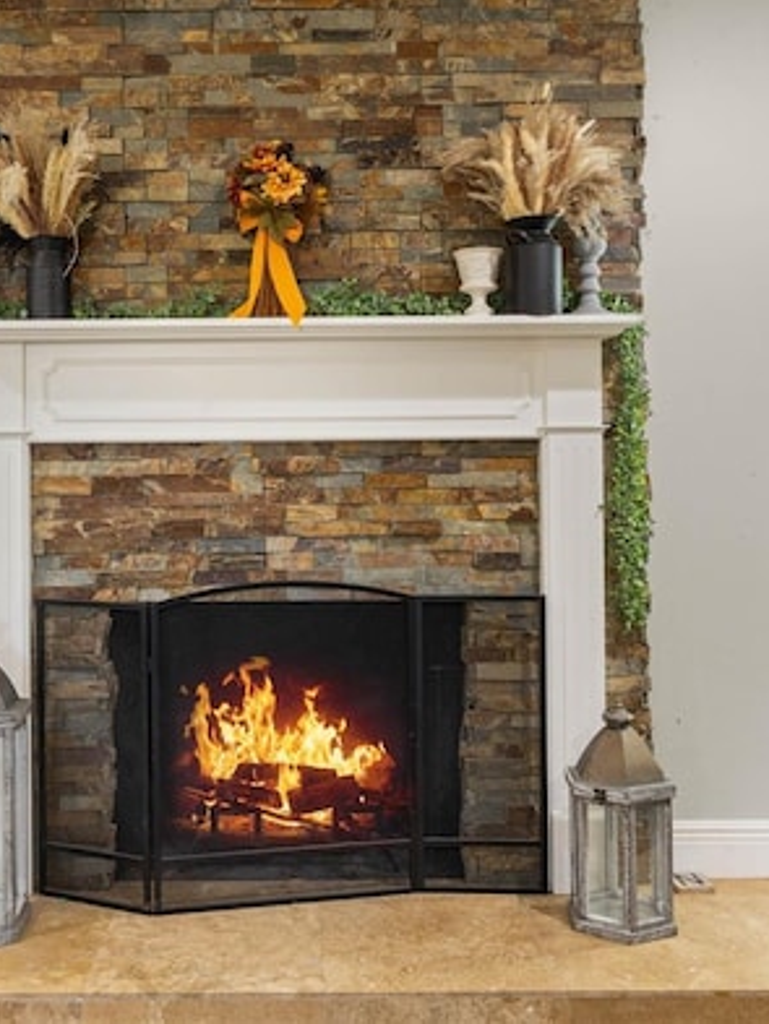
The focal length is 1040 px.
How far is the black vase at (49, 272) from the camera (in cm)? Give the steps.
Endpoints: (50, 236), (48, 319)
Physical span ≈ 19.1 cm
Span in the image = √((50 − 48)² + (319 − 236)²) = 83 px
Depth = focal length × physical span ÷ span in the image = 1040 × 19.1 ÷ 83 = 239.3 cm
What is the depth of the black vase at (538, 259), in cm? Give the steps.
Endpoints: (534, 216), (534, 315)
Physical span ≈ 22.5 cm
Span in the image = 315 − 216 = 99 px
Depth = focal length × physical span ÷ span in the image = 1040 × 22.5 ÷ 99 = 236.4 cm
